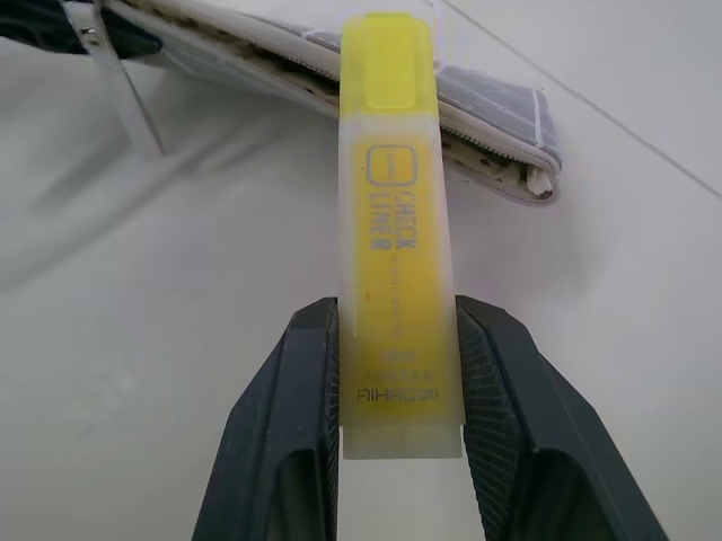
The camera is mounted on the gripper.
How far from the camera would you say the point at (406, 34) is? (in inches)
4.5 inches from the camera.
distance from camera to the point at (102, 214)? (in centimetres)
The camera is 20.2 centimetres from the point at (102, 214).
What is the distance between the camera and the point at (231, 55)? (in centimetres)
It's about 15.0 centimetres away.
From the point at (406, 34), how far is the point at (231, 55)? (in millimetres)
approx 67 millimetres
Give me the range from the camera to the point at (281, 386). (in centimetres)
6.6 centimetres, roughly.
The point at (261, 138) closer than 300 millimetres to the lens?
yes
